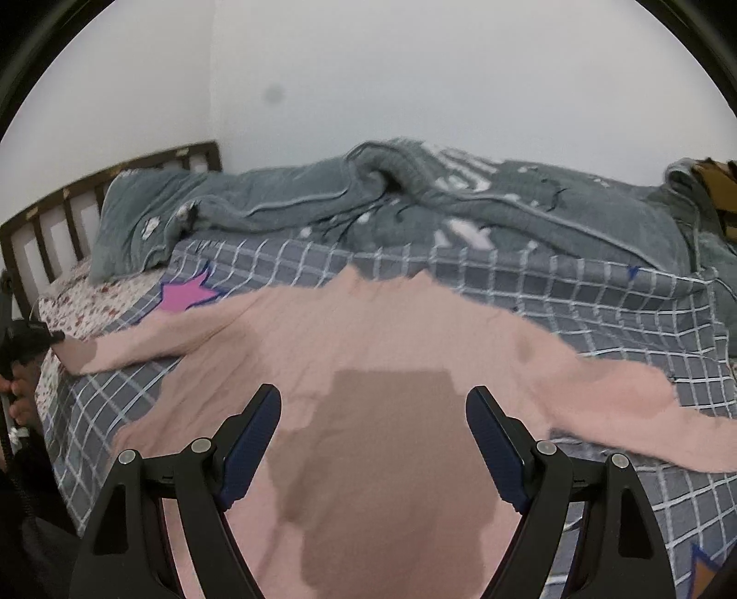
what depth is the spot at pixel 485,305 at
337 mm
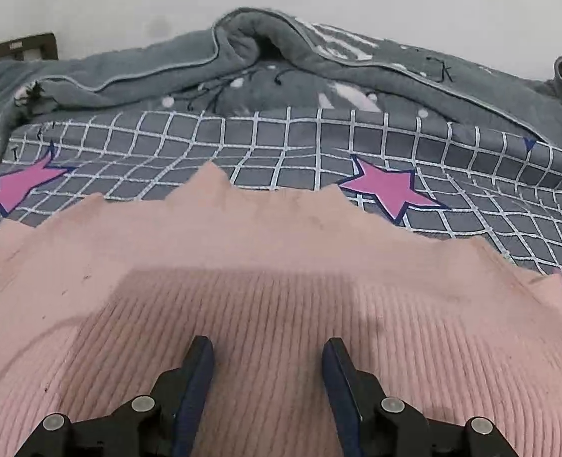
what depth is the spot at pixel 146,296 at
131 mm
